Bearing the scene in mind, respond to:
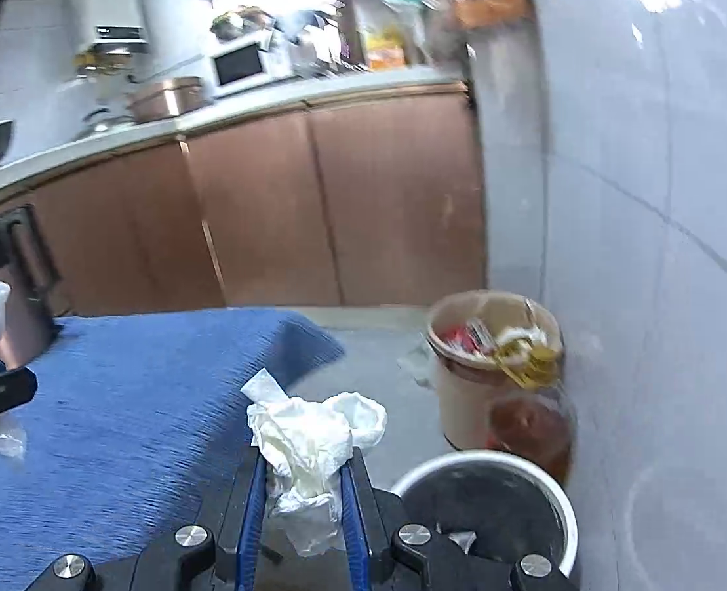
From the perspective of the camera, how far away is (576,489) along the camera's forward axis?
0.498 m

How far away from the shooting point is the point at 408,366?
3.732 ft

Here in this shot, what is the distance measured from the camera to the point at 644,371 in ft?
1.102

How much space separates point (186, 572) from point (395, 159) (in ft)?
3.658

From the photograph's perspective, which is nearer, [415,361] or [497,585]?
[497,585]

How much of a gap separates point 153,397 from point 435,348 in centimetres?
53.5

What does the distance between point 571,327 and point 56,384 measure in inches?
32.23

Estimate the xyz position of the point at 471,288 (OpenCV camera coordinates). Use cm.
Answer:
(32.7, -2.6, 119.8)

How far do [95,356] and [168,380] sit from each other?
173 mm

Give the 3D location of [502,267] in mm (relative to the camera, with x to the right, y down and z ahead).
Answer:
(348, -77, 968)

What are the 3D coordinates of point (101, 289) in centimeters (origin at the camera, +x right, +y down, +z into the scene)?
(-66.3, -3.6, 88.0)

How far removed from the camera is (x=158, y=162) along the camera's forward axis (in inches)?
42.63

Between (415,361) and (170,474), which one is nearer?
(170,474)

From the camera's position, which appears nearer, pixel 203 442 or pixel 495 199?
pixel 203 442

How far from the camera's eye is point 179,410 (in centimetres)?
33.0

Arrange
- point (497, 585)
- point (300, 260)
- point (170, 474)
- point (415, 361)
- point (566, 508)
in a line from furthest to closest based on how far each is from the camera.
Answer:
point (300, 260), point (415, 361), point (566, 508), point (170, 474), point (497, 585)

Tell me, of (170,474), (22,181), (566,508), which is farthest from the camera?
(22,181)

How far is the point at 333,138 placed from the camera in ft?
3.568

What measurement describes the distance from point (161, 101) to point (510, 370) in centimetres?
158.3

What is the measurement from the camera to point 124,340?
1.592 feet

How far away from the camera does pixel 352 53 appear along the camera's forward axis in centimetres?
142.3

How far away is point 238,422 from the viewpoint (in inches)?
13.58

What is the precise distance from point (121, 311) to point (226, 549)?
107.6cm
